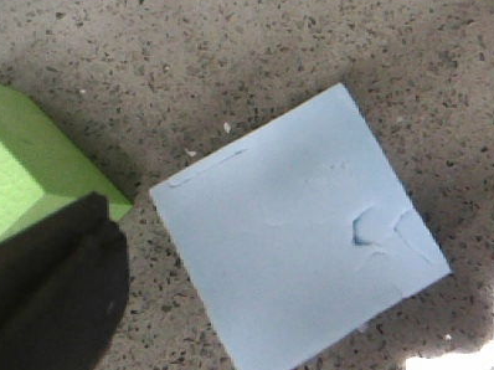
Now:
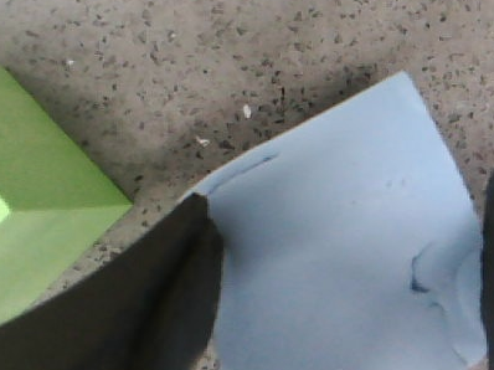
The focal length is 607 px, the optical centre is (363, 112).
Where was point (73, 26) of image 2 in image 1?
[85, 62]
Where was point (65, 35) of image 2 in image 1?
[78, 70]
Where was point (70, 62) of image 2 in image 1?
[82, 91]
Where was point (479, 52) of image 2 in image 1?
[414, 76]
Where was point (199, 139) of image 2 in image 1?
[187, 151]
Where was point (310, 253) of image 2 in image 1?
[272, 218]
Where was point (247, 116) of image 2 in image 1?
[227, 131]
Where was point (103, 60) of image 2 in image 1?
[110, 89]
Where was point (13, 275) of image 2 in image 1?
hidden
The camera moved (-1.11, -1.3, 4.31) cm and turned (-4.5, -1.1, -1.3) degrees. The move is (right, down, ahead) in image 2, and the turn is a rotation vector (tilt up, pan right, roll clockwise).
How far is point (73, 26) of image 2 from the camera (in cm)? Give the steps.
Match in image 1: (85, 62)
Lens distortion: small
Corrected for the turn = (85, 62) rotated by (4.5, 1.1, 1.3) degrees = (98, 8)
Shift in x = 98 - 73 = 25 px
Pixels from centre = 98 - 363 = -265 px
Depth = (focal length * move right - pixels from centre * move ahead) / shift = (607 * (-1.11) - (-265) * 4.31) / 25 = (-673.77 - (-1142.15)) / 25 = 468.38 / 25 = 18.7 cm
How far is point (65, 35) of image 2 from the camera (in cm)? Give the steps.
Match in image 1: (78, 70)
Lens distortion: small
Corrected for the turn = (78, 70) rotated by (4.5, 1.1, 1.3) degrees = (91, 16)
Shift in x = 91 - 65 = 26 px
Pixels from centre = 91 - 363 = -272 px
Depth = (focal length * move right - pixels from centre * move ahead) / shift = (607 * (-1.11) - (-272) * 4.31) / 26 = (-673.77 - (-1172.32)) / 26 = 498.55 / 26 = 19.2 cm
